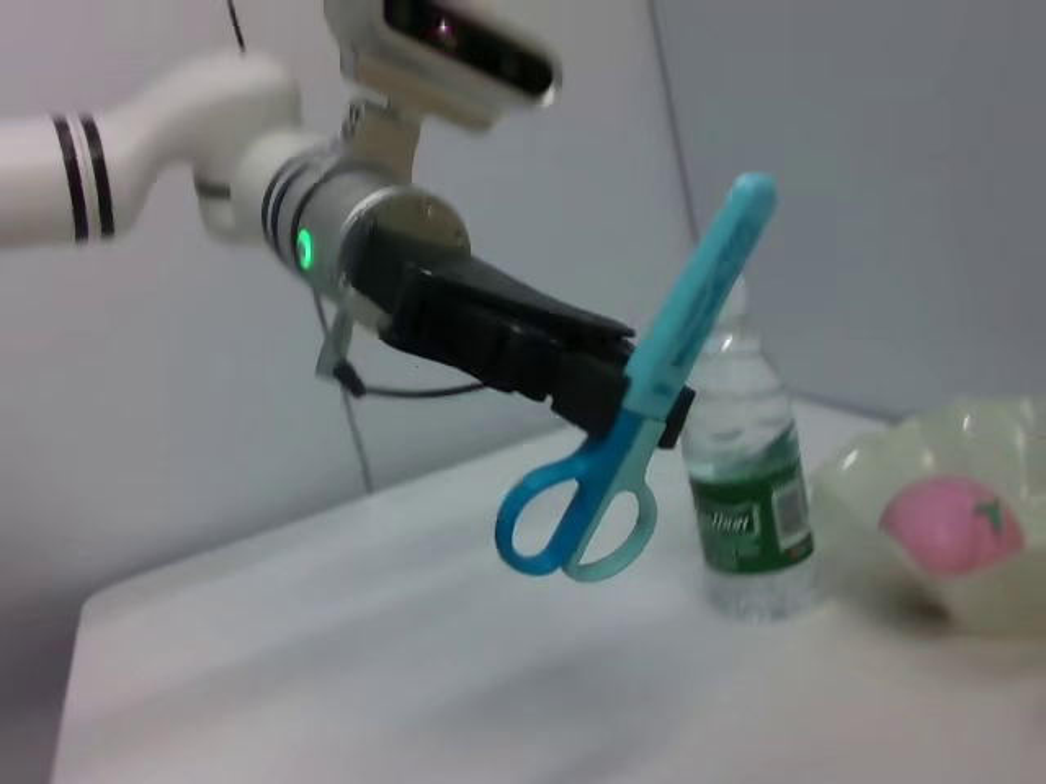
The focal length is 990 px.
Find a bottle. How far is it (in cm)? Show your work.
Position in the image: (739, 433)
Edge pixels: (686, 461), (796, 443)
Apparent size = √((796 - 686)² + (461 - 443)²) = 111 px
Real size ≈ 5.6 cm
Depth = focal length · real size / apparent size = 990 · 5.6 / 111 = 49.9 cm
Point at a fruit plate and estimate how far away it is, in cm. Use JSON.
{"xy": [989, 441], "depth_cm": 58.7}
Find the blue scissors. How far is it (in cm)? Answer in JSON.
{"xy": [608, 466], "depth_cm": 34.0}
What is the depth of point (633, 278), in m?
0.951
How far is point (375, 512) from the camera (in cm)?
84.2
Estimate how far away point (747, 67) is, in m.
0.792
